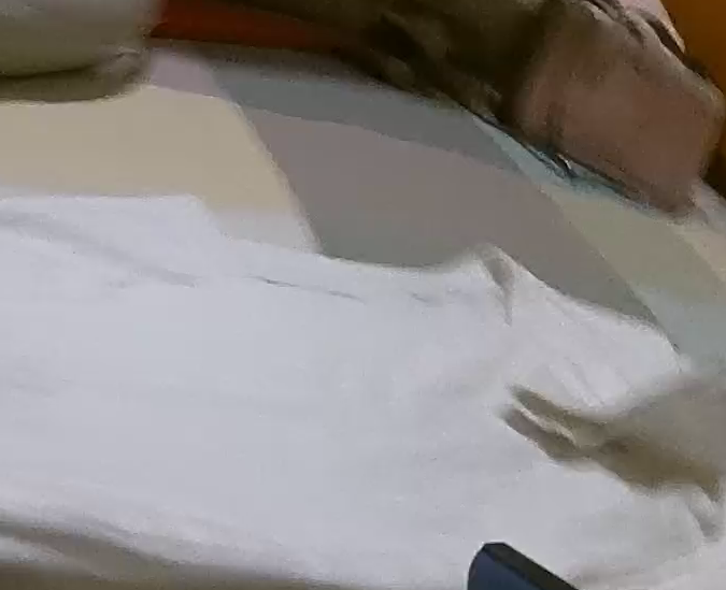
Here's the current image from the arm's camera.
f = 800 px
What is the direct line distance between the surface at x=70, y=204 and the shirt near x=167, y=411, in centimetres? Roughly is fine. Roughly 10 cm.
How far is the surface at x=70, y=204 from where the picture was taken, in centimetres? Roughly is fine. Roughly 27 cm.
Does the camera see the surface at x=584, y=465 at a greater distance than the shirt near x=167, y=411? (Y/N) Y.
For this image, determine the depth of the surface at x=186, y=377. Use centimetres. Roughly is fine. Roughly 22 cm.
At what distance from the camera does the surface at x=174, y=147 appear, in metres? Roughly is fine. Roughly 0.36 m.
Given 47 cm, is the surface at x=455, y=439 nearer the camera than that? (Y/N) Y.
